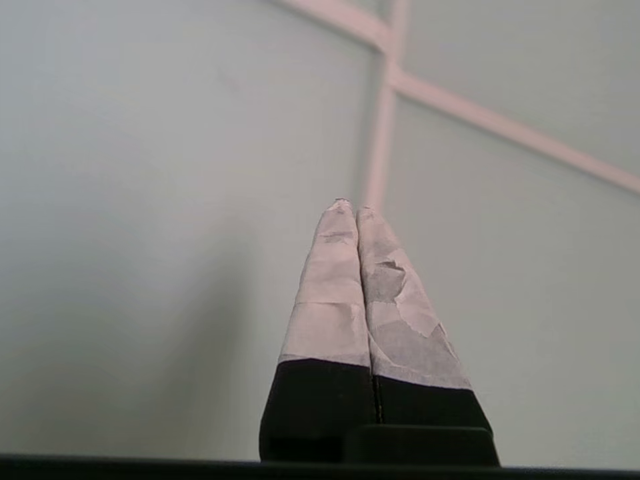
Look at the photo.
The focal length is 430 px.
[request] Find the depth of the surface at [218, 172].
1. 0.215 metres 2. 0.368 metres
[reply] 2
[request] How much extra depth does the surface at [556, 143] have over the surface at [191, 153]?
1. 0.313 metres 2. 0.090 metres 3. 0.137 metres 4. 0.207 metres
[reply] 4
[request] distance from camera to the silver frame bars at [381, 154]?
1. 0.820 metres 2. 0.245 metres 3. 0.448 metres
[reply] 3
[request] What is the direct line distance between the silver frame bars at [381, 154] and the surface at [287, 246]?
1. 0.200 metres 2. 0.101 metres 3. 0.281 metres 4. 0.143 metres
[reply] 4
